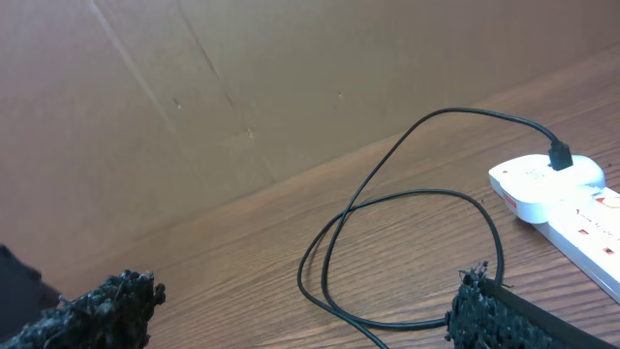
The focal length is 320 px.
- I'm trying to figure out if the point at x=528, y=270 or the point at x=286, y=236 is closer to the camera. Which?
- The point at x=528, y=270
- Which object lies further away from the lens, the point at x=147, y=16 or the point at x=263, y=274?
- The point at x=147, y=16
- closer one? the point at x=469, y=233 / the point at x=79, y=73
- The point at x=469, y=233
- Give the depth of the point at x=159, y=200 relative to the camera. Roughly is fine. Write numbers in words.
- Seventy-one centimetres
